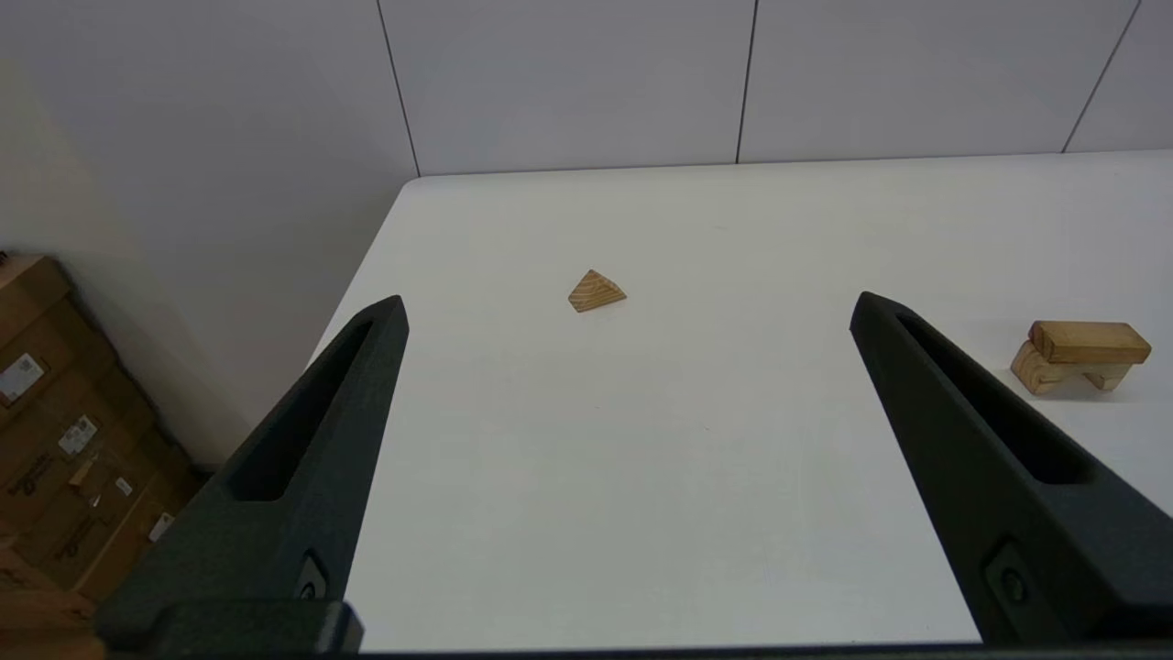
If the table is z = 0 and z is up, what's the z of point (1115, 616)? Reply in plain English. Its height is 257 millimeters.
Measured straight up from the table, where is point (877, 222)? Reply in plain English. It's 0 millimeters up.
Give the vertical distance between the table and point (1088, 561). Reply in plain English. Its height is 259 millimeters.
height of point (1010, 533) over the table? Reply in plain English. Its height is 250 millimeters.
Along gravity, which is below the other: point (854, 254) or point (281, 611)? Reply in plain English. Point (854, 254) is lower.
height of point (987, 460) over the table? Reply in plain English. It's 254 millimeters up.
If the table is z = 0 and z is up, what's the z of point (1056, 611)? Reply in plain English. It's 250 millimeters up.
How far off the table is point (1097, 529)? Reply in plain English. It's 258 millimeters up.
